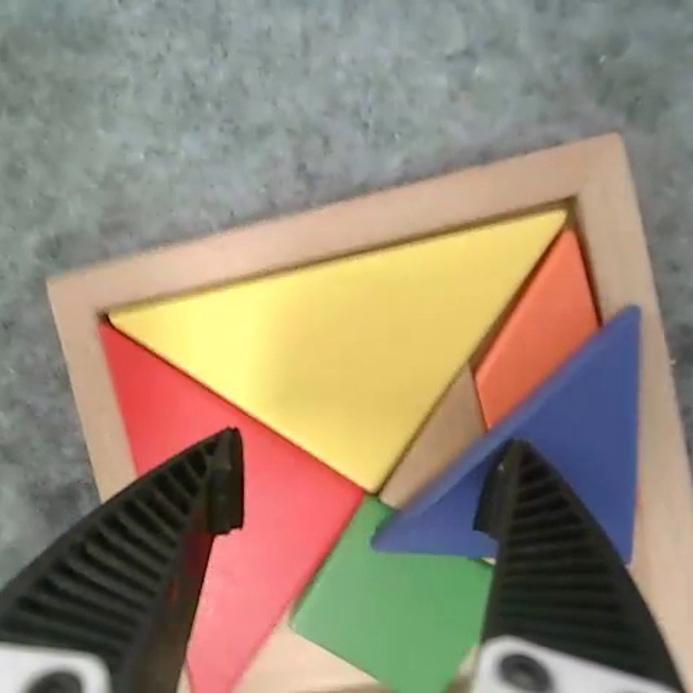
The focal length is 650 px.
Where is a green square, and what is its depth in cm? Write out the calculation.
Pixel: (402, 607)
Endpoints: (358, 667), (427, 557)
Size in pixels = sqrt((427 - 358)^2 + (667 - 557)^2) = 130 px
Real size ≈ 2.9 cm
Distance = focal length * real size / size in pixels = 650 * 2.9 / 130 = 14.5 cm
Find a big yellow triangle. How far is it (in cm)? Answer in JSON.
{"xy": [358, 338], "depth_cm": 13.5}
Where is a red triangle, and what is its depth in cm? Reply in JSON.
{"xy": [295, 529], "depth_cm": 14.1}
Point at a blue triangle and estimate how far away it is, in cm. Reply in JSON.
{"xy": [568, 441], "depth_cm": 12.4}
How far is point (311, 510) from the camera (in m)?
0.14
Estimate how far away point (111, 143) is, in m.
0.15
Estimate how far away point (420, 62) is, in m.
0.14
